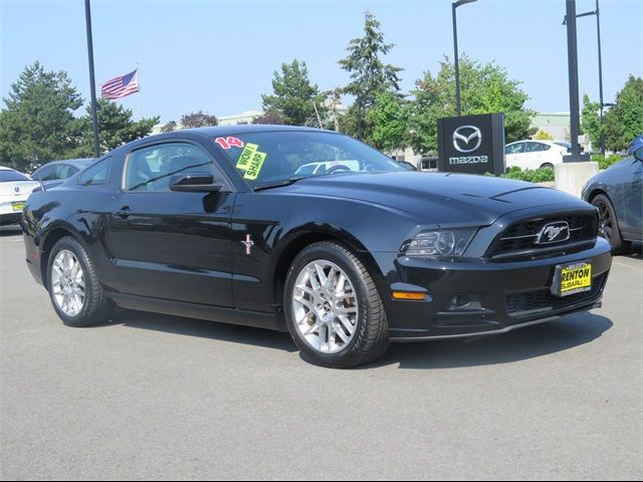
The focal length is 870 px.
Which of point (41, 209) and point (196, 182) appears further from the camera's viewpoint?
point (41, 209)

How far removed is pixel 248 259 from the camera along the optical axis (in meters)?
5.55

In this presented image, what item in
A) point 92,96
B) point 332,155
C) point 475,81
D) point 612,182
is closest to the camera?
point 332,155

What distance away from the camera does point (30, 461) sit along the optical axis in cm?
379

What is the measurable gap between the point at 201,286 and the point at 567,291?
94.1 inches

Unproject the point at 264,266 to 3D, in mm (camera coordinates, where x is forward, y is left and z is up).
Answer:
(5457, 357, -161)

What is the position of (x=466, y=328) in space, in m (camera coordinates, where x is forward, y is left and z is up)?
(4.81, -0.81, -0.49)

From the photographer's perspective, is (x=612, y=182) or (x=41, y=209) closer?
(x=41, y=209)

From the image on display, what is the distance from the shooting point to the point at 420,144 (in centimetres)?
7156

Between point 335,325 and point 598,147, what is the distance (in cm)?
7104

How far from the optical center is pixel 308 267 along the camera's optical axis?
5.25 metres

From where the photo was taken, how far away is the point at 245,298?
5609mm

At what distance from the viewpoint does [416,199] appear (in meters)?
5.07

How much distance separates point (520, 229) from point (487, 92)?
60.1m

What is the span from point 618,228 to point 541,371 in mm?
5251

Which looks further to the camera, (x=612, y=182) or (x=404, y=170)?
(x=612, y=182)

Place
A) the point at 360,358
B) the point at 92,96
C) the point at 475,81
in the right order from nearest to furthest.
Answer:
the point at 360,358 < the point at 92,96 < the point at 475,81

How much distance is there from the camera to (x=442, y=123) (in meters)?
21.5

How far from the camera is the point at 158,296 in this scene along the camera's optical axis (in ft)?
20.6

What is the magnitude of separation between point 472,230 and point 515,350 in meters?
1.00

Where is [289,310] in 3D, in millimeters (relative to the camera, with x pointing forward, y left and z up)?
(5355, 196, -431)

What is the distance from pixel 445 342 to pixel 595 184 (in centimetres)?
492

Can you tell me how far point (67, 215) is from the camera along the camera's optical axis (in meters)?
7.05
